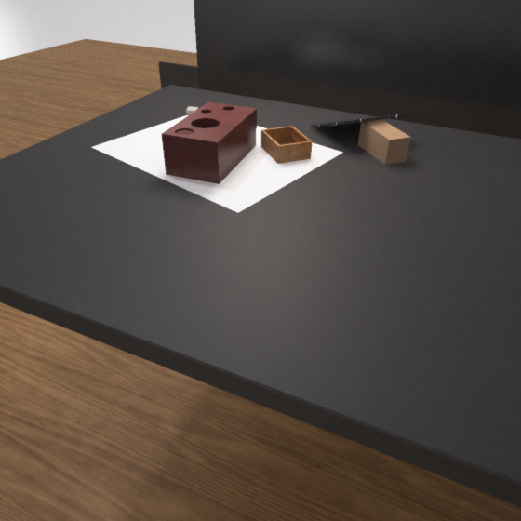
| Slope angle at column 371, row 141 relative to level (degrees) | 90 |
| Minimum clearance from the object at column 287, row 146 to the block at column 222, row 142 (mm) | 10 |
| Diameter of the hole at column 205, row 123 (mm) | 47 |
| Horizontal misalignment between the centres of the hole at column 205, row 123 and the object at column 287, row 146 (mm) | 144 |
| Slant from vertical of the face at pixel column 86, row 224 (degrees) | 90 |
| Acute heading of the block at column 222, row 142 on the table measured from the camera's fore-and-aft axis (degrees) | 19 |
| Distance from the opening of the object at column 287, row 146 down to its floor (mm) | 28 |
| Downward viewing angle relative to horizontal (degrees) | 36 |
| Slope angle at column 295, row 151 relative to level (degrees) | 90 |
